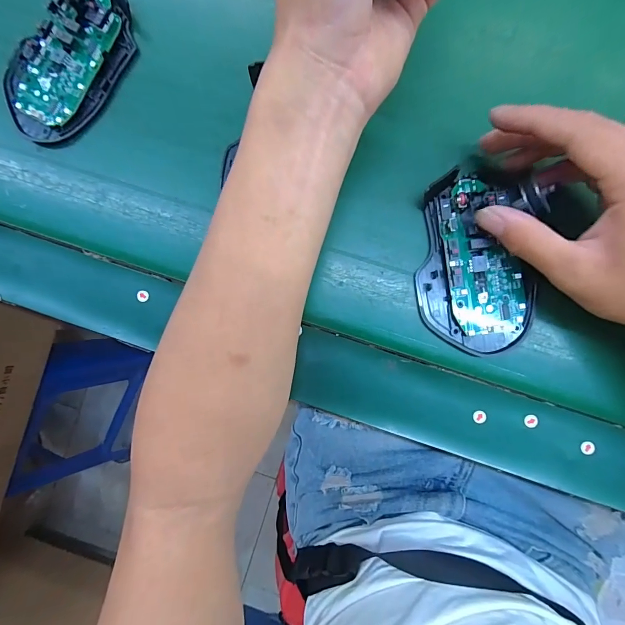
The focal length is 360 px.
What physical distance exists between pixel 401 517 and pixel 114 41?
476 mm

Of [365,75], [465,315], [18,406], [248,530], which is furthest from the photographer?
[248,530]

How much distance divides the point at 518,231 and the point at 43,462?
1282 mm

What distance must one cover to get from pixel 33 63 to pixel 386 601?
49.6cm

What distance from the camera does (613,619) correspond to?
1.845ft

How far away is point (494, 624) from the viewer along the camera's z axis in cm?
27.4

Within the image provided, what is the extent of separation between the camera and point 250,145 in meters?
0.169

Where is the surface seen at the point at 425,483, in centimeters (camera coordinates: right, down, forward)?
(12.5, 18.9, 38.8)

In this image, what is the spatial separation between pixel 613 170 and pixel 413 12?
0.121 metres

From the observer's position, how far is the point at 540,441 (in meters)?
0.229

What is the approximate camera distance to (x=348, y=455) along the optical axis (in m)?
0.402

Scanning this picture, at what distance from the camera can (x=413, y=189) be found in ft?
0.802

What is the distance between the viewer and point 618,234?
0.178m

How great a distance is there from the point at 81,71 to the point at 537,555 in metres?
0.573

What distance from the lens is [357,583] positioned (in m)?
0.328

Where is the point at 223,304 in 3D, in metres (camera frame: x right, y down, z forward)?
(-0.045, -0.003, 0.179)

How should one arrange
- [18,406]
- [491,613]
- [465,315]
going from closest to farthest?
1. [465,315]
2. [491,613]
3. [18,406]

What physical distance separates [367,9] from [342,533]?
425mm

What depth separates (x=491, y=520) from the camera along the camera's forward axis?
35.9 centimetres

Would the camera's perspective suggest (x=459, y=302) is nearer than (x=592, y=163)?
No

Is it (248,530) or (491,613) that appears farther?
(248,530)

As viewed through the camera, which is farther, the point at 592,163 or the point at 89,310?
the point at 89,310

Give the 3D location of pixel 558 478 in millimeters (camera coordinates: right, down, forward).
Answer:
(155, 105, 225)
